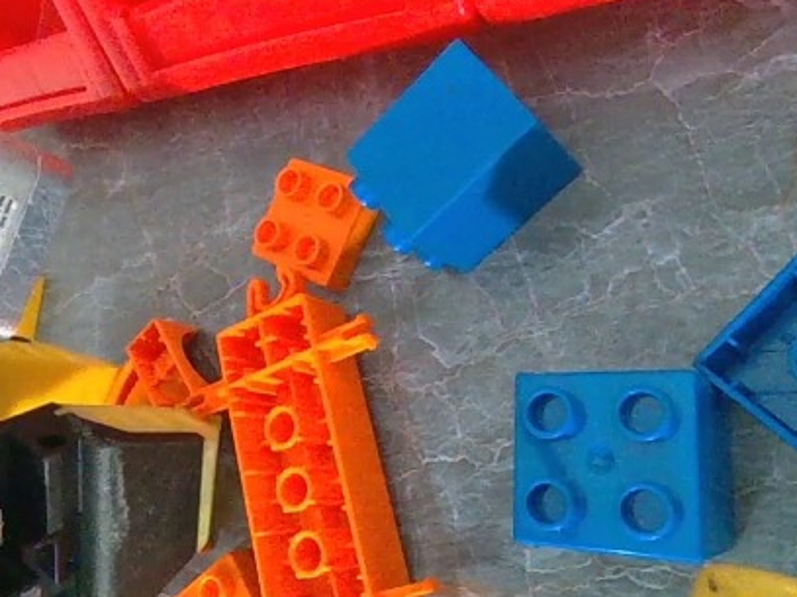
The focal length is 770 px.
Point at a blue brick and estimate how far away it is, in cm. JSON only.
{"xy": [459, 165], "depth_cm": 17.0}
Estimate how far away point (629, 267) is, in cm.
17.4
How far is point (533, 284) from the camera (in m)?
0.187
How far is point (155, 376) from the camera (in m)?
0.235
